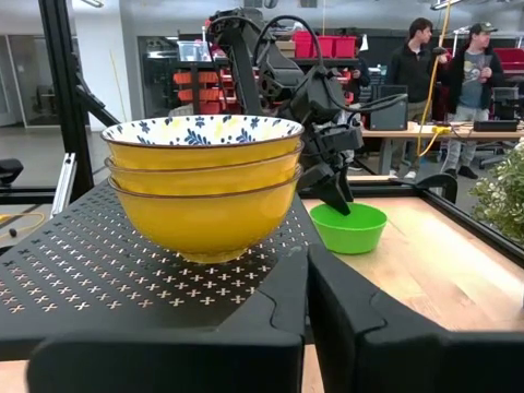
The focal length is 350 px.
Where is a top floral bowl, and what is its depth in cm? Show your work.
Location: (165, 151)
Opposite edges: (109, 144), (298, 138)
Size in the image = √((298 - 109)² + (144 - 138)²) = 189 px
Actual size ≈ 9.9 cm
Depth = focal length · actual size / size in the image = 350 · 9.9 / 189 = 18.3 cm
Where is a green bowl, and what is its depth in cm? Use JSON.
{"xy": [349, 233], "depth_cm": 52.2}
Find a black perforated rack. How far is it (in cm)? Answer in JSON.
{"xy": [85, 277], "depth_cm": 21.4}
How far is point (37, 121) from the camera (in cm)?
443.9
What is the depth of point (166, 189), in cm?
17.9
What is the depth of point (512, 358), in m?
0.033
